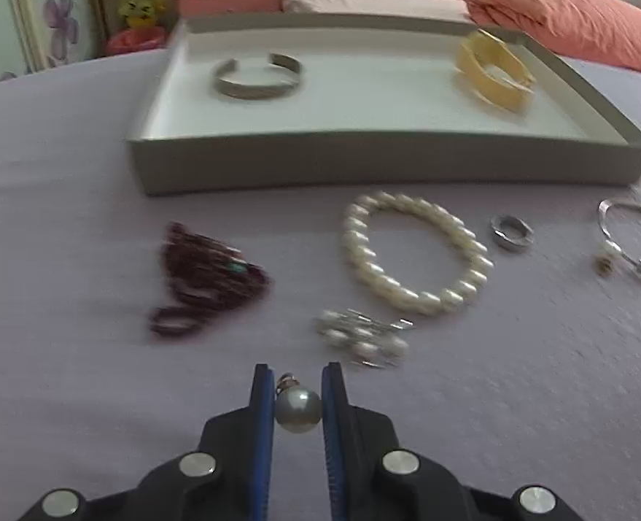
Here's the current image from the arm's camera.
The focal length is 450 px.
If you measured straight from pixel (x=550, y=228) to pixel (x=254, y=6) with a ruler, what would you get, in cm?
183.0

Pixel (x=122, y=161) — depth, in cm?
24.7

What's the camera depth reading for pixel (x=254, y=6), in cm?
166.6

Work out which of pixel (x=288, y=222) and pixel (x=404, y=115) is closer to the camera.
pixel (x=288, y=222)

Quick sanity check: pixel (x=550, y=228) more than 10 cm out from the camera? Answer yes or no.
yes

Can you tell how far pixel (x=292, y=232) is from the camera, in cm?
21.1

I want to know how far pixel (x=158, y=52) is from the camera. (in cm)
36.6

